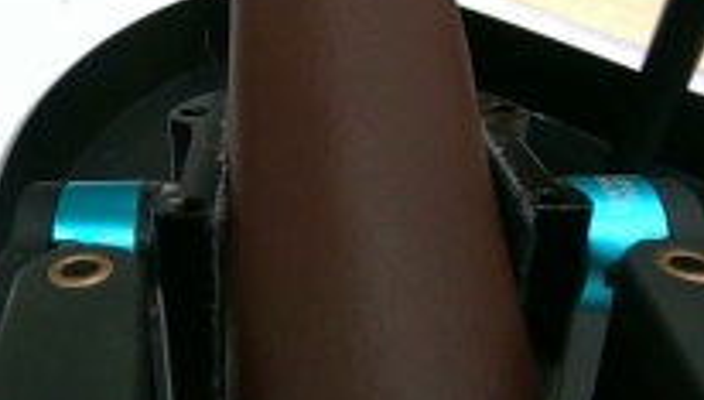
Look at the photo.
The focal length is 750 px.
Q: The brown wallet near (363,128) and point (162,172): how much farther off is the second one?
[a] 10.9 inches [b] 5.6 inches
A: b
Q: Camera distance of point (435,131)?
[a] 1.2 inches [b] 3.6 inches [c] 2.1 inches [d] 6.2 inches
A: b
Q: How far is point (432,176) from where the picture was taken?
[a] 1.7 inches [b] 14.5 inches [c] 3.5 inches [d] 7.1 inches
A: c
